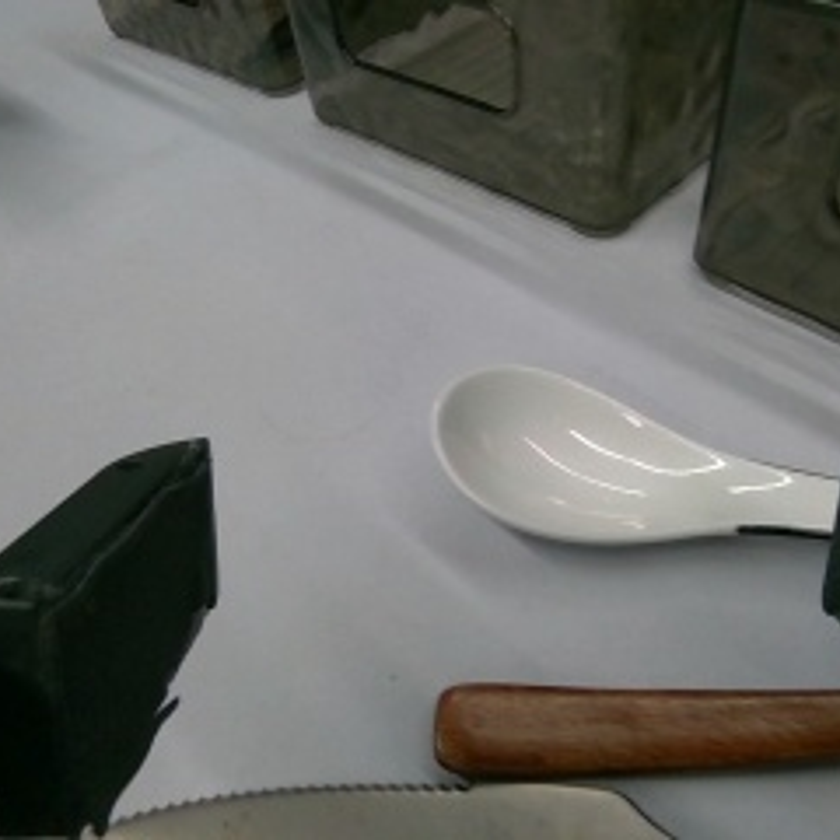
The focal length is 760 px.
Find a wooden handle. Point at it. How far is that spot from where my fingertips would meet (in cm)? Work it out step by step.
Where the fingertips would meet: at (504, 464), depth ≈ 11.2 cm
Wooden handle: at (673, 729), depth ≈ 13.3 cm
Ahead = object depth - fingertip depth = 13.3 - 11.2 = 2.1 cm
Right of the fingertips ≈ 3.1 cm
Down from the fingertips ≈ 4.8 cm
Straight-line distance = sqrt(ahead^2 + right^2 + down^2) = sqrt(2.1^2 + 3.1^2 + 4.8^2) = 6.1 cm
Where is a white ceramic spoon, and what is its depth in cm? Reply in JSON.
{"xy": [579, 460], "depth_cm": 16.9}
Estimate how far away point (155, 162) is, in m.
0.304
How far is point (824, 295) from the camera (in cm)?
19.0
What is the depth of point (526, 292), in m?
0.222
